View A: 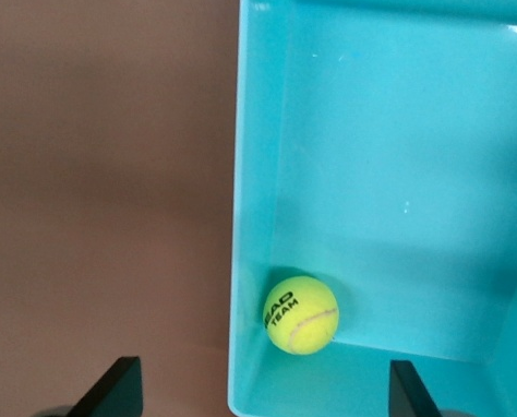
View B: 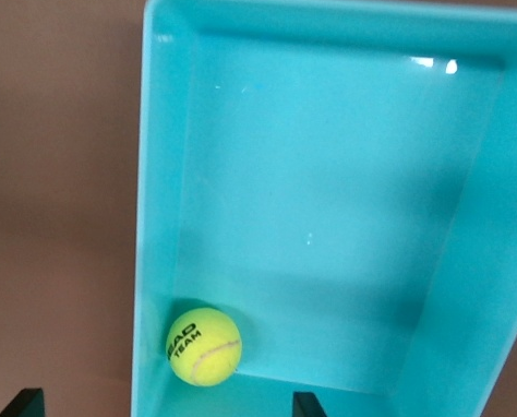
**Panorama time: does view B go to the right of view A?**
yes

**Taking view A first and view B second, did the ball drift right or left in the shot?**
left

